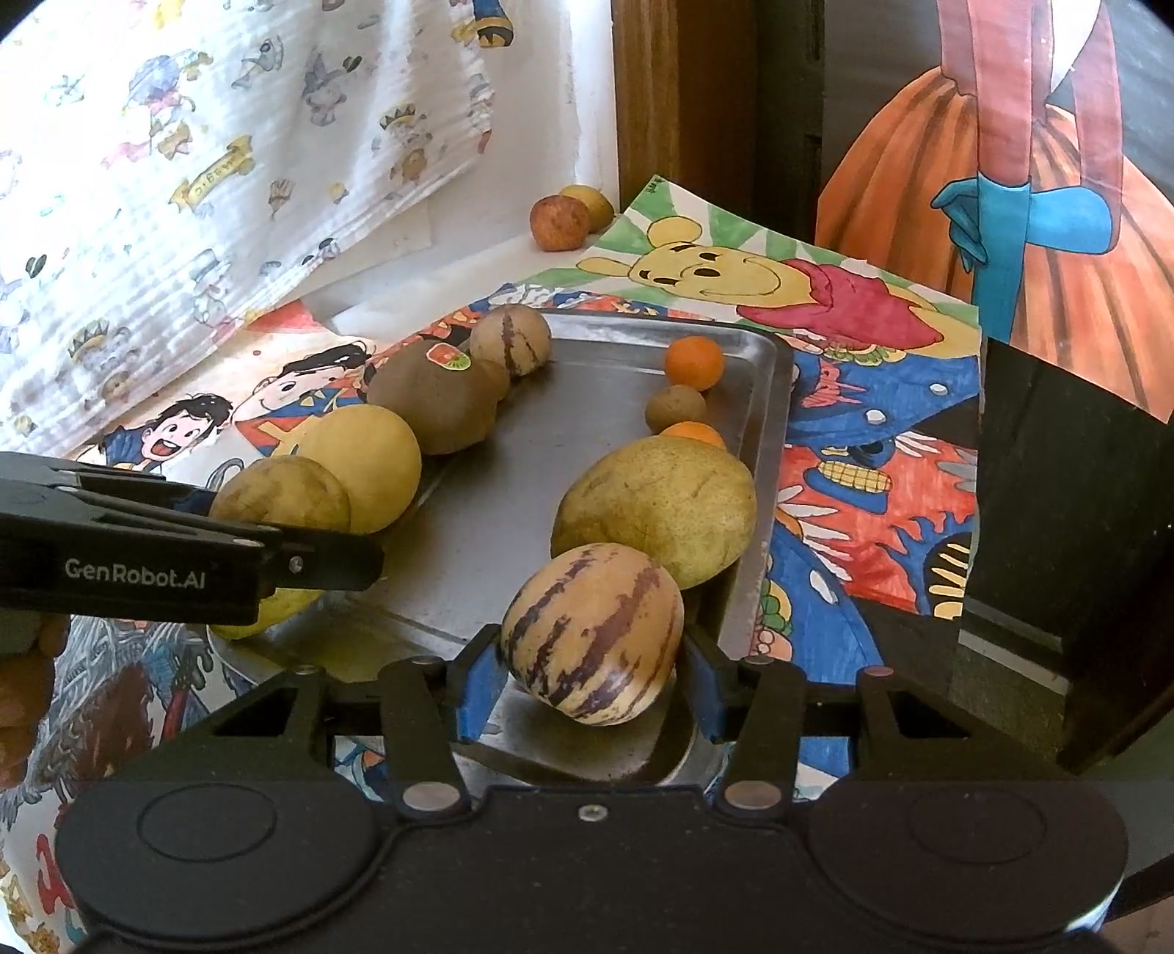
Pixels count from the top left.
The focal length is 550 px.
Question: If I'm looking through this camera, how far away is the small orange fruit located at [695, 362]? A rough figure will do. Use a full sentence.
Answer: In camera coordinates, the small orange fruit located at [695, 362] has a depth of 28 centimetres.

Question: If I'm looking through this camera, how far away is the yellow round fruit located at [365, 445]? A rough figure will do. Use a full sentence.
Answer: In camera coordinates, the yellow round fruit located at [365, 445] has a depth of 20 centimetres.

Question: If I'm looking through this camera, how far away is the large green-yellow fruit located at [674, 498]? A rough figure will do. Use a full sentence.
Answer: In camera coordinates, the large green-yellow fruit located at [674, 498] has a depth of 16 centimetres.

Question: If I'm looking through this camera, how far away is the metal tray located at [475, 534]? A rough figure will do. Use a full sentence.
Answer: In camera coordinates, the metal tray located at [475, 534] has a depth of 22 centimetres.

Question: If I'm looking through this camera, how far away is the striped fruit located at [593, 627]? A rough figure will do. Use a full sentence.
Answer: In camera coordinates, the striped fruit located at [593, 627] has a depth of 11 centimetres.

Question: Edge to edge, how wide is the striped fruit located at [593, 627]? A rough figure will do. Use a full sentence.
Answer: The physical width of the striped fruit located at [593, 627] comes out to 4 centimetres.

